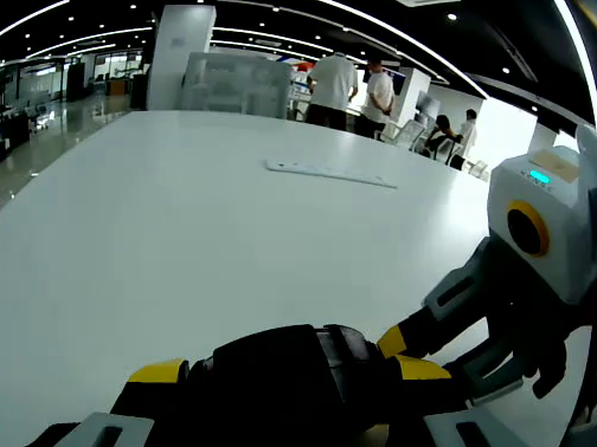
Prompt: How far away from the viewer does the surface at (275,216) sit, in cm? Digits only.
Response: 30.4

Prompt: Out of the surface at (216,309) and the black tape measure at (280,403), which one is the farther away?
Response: surface at (216,309)

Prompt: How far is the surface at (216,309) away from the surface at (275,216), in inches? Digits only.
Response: 6.0

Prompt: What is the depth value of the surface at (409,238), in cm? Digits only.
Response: 34.5

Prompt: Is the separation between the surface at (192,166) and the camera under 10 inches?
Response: no

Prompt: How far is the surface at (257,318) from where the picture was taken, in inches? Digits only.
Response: 6.9

